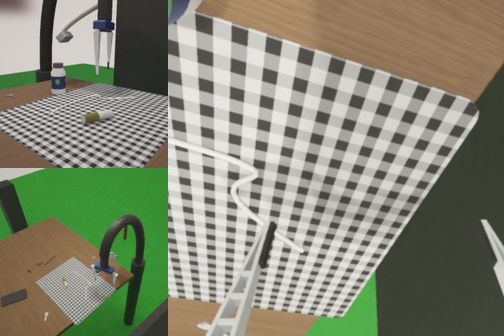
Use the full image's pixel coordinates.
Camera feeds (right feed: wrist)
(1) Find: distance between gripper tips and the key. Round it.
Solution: 36 cm
